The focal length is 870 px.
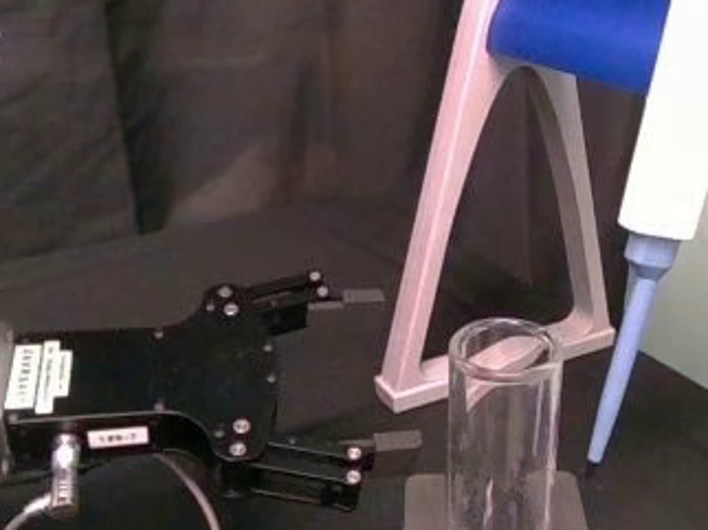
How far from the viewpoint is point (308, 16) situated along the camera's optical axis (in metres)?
0.756

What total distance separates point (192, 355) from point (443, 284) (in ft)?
1.138

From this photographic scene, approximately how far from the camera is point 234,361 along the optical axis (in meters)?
0.344

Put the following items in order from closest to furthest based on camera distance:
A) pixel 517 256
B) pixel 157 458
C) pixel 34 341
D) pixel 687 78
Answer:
pixel 687 78
pixel 34 341
pixel 157 458
pixel 517 256

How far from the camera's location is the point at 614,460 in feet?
1.538

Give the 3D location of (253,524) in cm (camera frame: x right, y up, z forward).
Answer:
(-4.7, -12.5, 42.9)

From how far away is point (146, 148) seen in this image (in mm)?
749

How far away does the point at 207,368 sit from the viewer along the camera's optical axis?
1.117 ft

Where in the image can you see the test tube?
(500, 443)

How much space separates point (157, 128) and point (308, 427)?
350mm

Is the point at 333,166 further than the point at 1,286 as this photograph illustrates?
Yes

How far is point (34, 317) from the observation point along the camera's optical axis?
647mm

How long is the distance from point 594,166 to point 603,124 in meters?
0.047

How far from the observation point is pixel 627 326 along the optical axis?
334 mm

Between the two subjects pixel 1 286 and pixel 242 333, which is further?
pixel 1 286

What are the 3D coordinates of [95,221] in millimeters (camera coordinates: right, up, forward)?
(-218, 38, 754)

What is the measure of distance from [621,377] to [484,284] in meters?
0.325

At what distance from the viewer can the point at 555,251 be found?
0.909 metres
